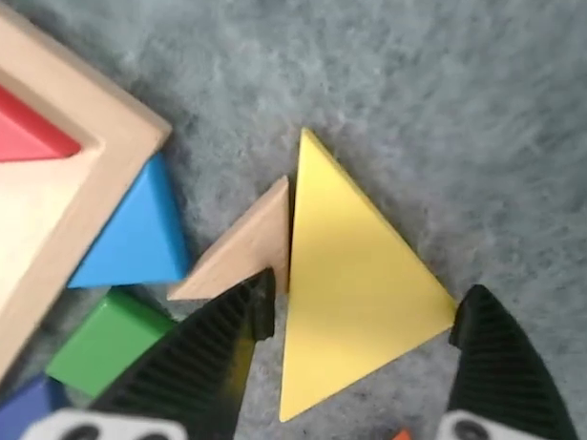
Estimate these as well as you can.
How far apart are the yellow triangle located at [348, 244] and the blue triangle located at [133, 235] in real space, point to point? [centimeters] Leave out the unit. 5.5
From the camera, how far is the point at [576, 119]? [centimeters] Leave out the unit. 10.5
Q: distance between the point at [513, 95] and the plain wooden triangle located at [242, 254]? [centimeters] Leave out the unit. 7.6
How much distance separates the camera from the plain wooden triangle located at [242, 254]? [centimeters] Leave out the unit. 11.3
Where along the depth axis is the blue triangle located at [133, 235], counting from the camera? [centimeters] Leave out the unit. 11.2
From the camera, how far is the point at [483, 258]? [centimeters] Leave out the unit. 12.1
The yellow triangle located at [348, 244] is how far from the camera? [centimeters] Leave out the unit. 10.6
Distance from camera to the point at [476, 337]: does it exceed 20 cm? no
